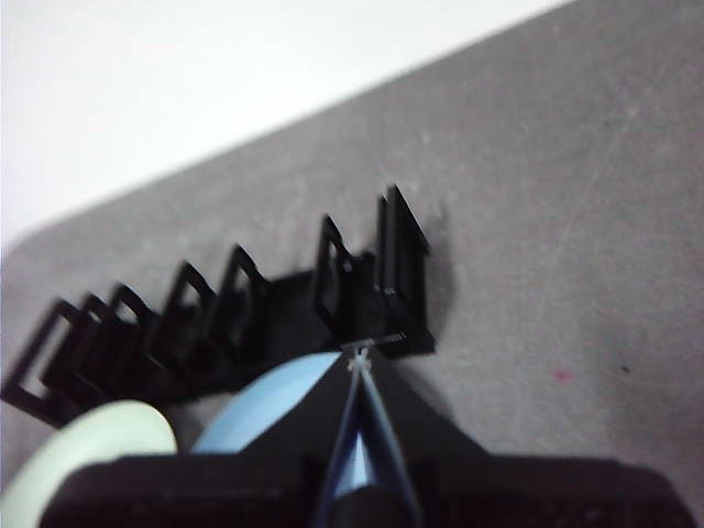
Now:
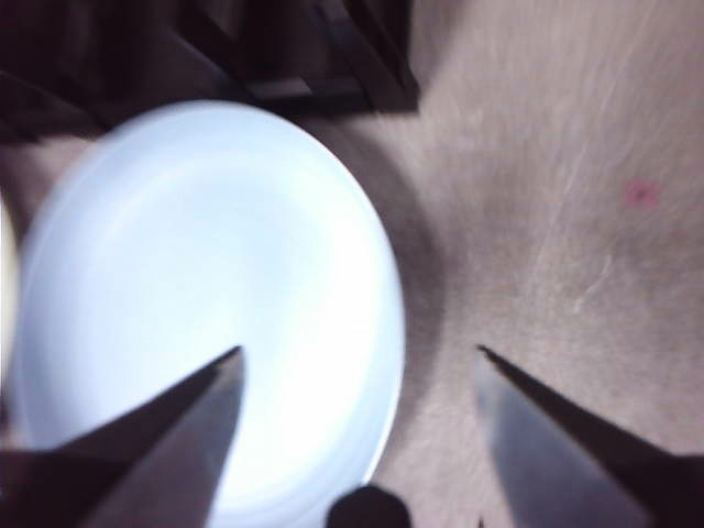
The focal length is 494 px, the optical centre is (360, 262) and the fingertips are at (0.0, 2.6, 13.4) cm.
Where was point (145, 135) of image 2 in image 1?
[279, 375]
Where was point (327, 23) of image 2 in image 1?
[386, 299]
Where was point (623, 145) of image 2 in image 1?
[546, 354]
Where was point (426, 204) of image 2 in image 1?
[445, 398]
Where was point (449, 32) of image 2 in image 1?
[446, 312]
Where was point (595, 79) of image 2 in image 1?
[525, 325]
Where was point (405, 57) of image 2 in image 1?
[425, 324]
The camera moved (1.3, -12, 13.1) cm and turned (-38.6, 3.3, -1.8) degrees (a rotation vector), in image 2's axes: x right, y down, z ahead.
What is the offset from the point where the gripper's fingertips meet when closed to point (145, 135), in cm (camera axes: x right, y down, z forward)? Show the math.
In image 1: (279, 375)
Lens distortion: small
Without the rotation = (279, 375) rotated by (38.6, -3.3, 1.8) degrees = (242, 20)
Parallax in y = 20 − 135 = -115 px
Pixels from centre = 20 − 262 = -242 px
Depth = (focal length × move down − pixels from centre × move ahead) ÷ parallax = (494 × (-12) − (-242) × 13.1) ÷ (-115) = (-5928 − (-3170.2)) ÷ (-115) = -2757.8 ÷ (-115) = 24.0 cm
Right of the camera = (x − centre x) × depth ÷ focal length = (145 − 360) × 24.0 ÷ 494 = -10.4 cm
Down from the camera = (y − centre y) × depth ÷ focal length = (135 − 262) × 24.0 ÷ 494 = -6.2 cm
From the fingertips = (right, down, depth) − fingertips = (-10.4, -6.2, 24.0) − (0.0, 2.6, 13.4) = (-10.4, -8.8, 10.6) cm
Between the fingers? no
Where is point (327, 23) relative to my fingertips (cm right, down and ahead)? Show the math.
In image 1: (386, 299)
Lens distortion: small
Without the rotation = (386, 299) rotated by (38.6, -3.3, 1.8) degrees = (363, -74)
Parallax in y = -74 − 23 = -97 px
Pixels from centre = -74 − 262 = -336 px
Depth = (focal length × move down − pixels from centre × move ahead) ÷ parallax = (494 × (-12) − (-336) × 13.1) ÷ (-97) = (-5928 − (-4401.6)) ÷ (-97) = -1526.4 ÷ (-97) = 15.7 cm
Right of the camera = (x − centre x) × depth ÷ focal length = (327 − 360) × 15.7 ÷ 494 = -1.0 cm
Down from the camera = (y − centre y) × depth ÷ focal length = (23 − 262) × 15.7 ÷ 494 = -7.6 cm
From the fingertips = (right, down, depth) − fingertips = (-1.0, -7.6, 15.7) − (0.0, 2.6, 13.4) = (-1.0, -10.2, 2.3) cm
Between the fingers? no
